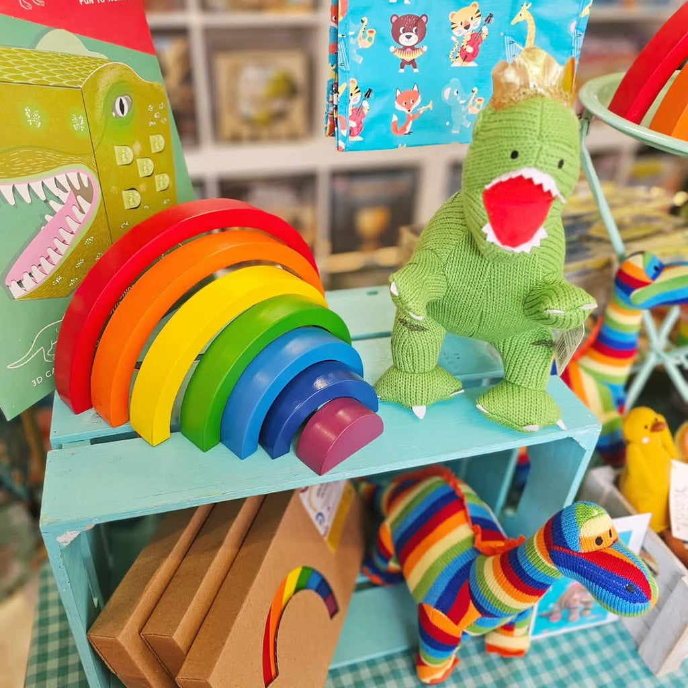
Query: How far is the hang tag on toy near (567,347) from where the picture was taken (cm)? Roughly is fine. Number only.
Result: 84
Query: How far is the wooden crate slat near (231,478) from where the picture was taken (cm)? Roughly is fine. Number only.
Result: 79
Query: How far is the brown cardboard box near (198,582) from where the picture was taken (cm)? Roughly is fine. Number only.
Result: 85
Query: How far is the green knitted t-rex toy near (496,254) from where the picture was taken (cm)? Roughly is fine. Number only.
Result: 76
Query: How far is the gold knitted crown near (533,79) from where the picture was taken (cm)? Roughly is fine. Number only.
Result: 72
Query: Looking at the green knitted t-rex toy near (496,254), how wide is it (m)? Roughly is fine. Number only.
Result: 0.15
